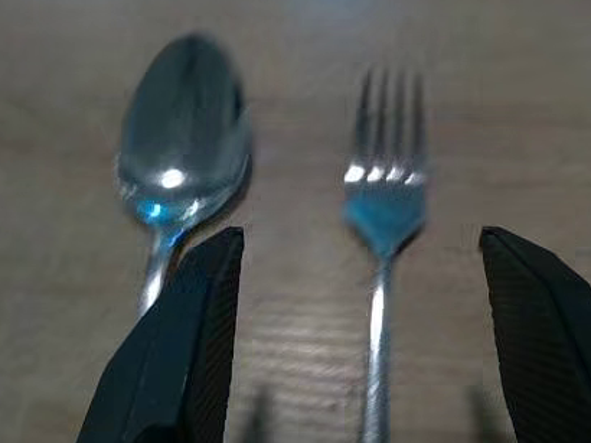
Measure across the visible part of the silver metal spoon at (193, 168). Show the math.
True size ≈ 3.6 cm
Edge pixels: (117, 182), (252, 158)
Size in pixels = √((252 − 117)² + (182 − 158)²) = 137 px
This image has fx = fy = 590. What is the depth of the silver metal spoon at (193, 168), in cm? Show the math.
Depth = focal length × true size / size in pixels = 590 × 3.6 / 137 = 15.5 cm
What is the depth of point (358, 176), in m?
0.160
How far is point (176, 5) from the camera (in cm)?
21.0
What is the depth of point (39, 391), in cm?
12.9
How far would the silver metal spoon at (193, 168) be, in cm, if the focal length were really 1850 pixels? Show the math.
Depth = focal length × true size / size in pixels = 1850 × 3.6 / 137 = 48.6 cm
